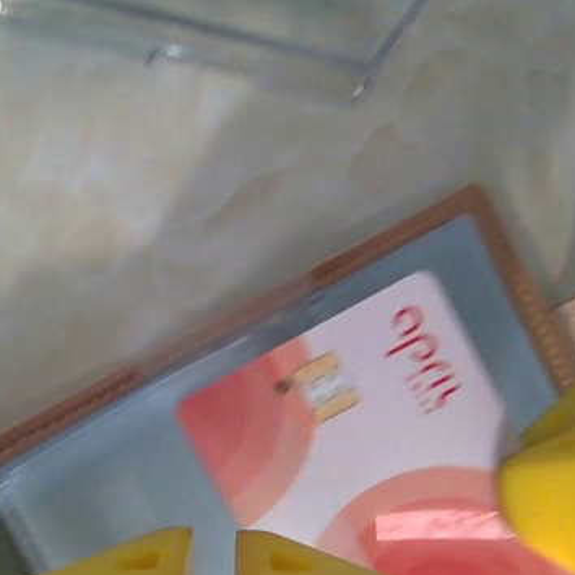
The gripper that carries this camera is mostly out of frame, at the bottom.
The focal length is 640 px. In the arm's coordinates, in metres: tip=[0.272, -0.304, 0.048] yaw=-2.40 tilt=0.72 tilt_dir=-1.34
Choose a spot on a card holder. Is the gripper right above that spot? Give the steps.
Card holder: pixel (106, 486)
Spot straight below the gripper: (145, 529)
Error right in the image ≈ -0.010 m
Error up in the image ≈ 0.009 m
Image right, in the arm's axes = (cos(yaw), sin(yaw)) = (cos(-2.40), sin(-2.40)) = (-0.737, -0.675)
Image up, in the arm's axes = (-sin(yaw), cos(yaw)) = (0.675, -0.737)
Move = error right * image right + error up * image up = -0.010 * (-0.737, -0.675) + 0.009 * (0.675, -0.737) = (0.013, 0.000) m
New position = tip + move = (0.272, -0.304) + (0.013, 0.000) = (0.285, -0.304) m
Distance to move = sqrt(0.013^2 + 0.000^2) = 0.013 m
Lined up (within 0.02 m)? 0.013 < 0.02, so yes
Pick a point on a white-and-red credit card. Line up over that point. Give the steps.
White-and-red credit card: pixel (416, 468)
Spot straight below the gripper: (145, 529)
Error right in the image ≈ 0.044 m
Error up in the image ≈ 0.013 m
Image right, in the arm's axes = (cos(yaw), sin(yaw)) = (cos(-2.40), sin(-2.40)) = (-0.737, -0.675)
Image up, in the arm's axes = (-sin(yaw), cos(yaw)) = (0.675, -0.737)
Move = error right * image right + error up * image up = 0.044 * (-0.737, -0.675) + 0.013 * (0.675, -0.737) = (-0.024, -0.039) m
New position = tip + move = (0.272, -0.304) + (-0.024, -0.039) = (0.248, -0.343) m
Distance to move = sqrt((-0.024)^2 + (-0.039)^2) = 0.046 m
Lined up already (within 0.02 m)? 0.046 >= 0.02, so no
